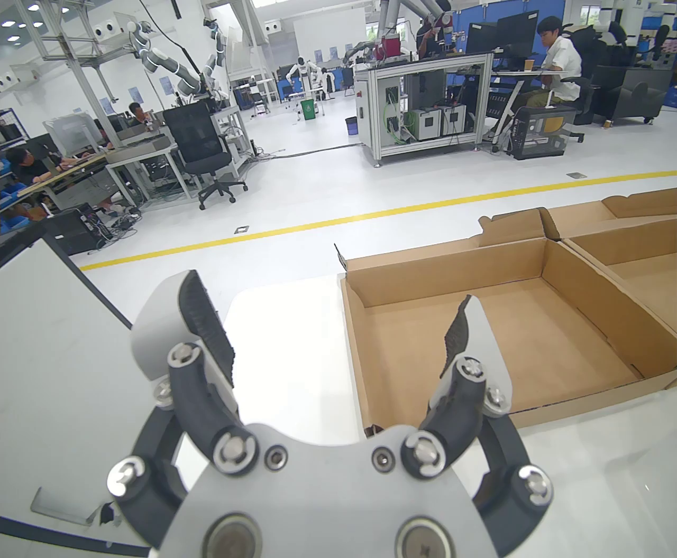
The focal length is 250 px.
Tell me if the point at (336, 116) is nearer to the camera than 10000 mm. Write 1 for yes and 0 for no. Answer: 1
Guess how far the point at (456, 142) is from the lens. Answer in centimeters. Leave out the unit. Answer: 278.1
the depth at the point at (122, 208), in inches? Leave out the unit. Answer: 125.1
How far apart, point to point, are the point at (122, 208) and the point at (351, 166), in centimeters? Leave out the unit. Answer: 300.9
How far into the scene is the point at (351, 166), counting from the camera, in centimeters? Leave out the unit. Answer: 304.0
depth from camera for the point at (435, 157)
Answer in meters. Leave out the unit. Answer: 2.796
